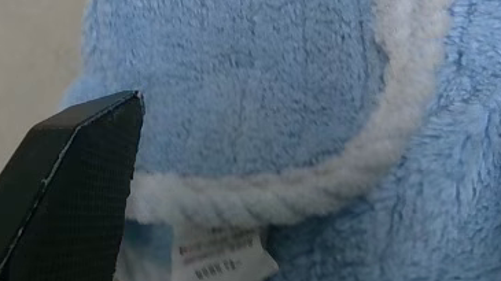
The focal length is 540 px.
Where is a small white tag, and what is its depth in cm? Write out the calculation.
Location: (223, 262)
Edge pixels: (172, 265), (277, 265)
Size in pixels = 277 - 172 = 105 px
True size ≈ 1.8 cm
Depth = focal length * true size / size in pixels = 540 * 1.8 / 105 = 9.3 cm
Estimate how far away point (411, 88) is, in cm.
9.6
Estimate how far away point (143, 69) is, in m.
0.12
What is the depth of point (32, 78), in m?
0.14
